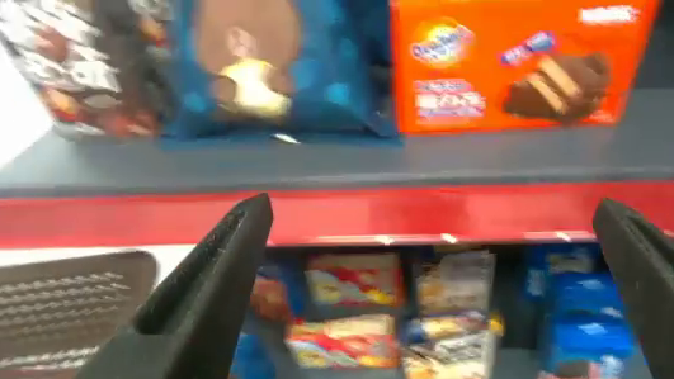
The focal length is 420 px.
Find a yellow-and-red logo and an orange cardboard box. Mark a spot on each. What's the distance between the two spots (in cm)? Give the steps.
Yellow-and-red logo: pixel (443, 37), depth ~ 28.5 cm
Orange cardboard box: pixel (510, 64), depth ~ 30.0 cm
Gap across the image ~ 5.1 cm
Depth gap = 30.0 - 28.5 = 1.5 cm
Total distance = sqrt(gap across the image**2 + depth gap**2) = sqrt(5.1**2 + 1.5**2) = 5.3 cm
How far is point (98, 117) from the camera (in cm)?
34.0
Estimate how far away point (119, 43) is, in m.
0.307
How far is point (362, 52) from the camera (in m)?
0.311
